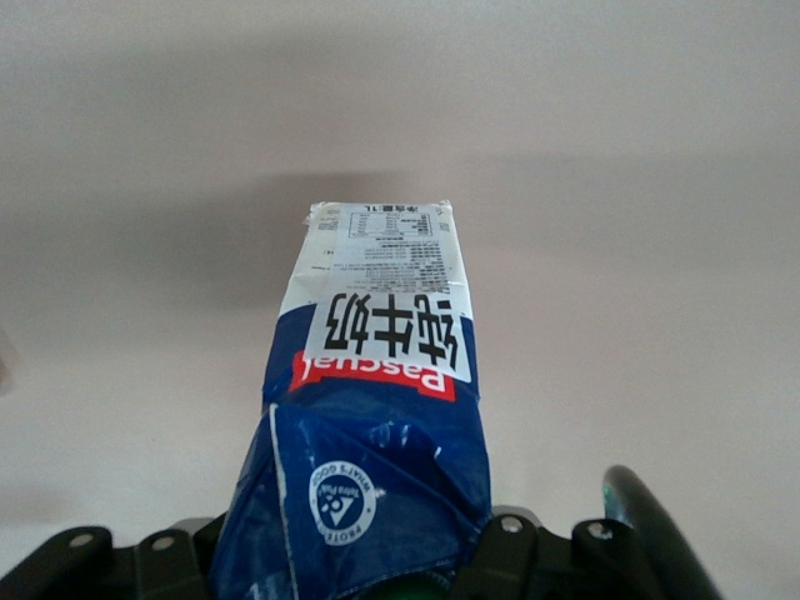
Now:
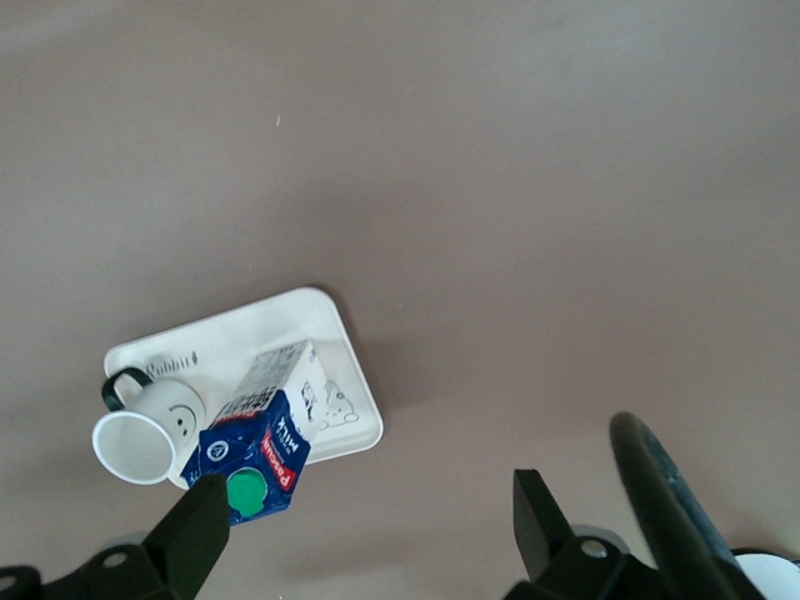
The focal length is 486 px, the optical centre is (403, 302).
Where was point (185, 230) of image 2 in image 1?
out of view
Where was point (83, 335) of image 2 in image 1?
out of view
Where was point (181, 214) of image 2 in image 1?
out of view
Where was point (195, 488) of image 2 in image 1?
on the gripper
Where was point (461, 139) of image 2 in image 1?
[46, 22]
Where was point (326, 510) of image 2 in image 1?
out of view
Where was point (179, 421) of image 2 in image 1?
out of view
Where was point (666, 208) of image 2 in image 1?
[344, 189]
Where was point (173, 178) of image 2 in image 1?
out of view
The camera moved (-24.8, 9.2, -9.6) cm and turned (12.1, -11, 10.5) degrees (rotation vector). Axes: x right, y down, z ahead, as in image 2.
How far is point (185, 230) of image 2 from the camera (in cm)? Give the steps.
Same point in image 1: out of view, so can't triangulate
Estimated depth ≈ 53.1 cm
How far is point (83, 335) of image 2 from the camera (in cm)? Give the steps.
Same point in image 1: out of view, so can't triangulate
Estimated depth ≈ 58.8 cm
